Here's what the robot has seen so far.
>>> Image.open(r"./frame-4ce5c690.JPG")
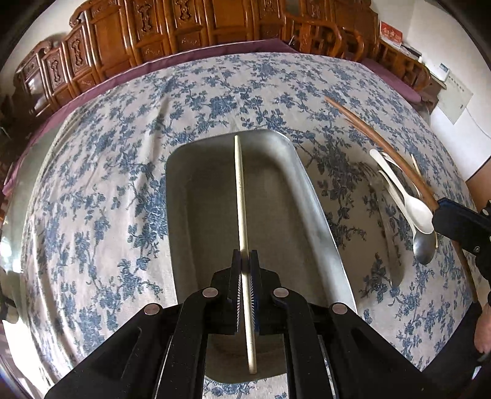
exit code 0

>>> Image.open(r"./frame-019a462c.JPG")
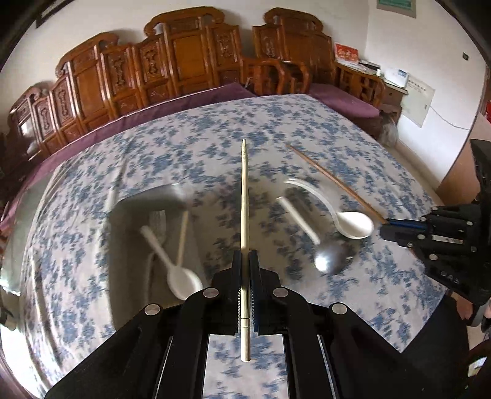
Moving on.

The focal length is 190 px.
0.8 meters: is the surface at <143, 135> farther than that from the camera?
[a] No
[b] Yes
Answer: a
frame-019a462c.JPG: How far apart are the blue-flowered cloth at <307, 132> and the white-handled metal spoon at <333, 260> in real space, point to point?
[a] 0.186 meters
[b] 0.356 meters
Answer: b
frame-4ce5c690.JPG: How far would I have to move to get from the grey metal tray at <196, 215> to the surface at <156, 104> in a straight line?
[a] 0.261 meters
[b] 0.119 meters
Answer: a
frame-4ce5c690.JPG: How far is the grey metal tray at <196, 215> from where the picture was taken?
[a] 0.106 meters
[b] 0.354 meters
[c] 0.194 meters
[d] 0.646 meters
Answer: c
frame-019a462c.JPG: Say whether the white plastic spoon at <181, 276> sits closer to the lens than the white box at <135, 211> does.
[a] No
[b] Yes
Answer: b
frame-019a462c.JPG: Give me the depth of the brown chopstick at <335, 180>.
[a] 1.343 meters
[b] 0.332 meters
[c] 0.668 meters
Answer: b
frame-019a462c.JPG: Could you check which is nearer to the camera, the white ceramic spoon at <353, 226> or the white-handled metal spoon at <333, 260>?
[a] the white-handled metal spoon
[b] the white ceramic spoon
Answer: a
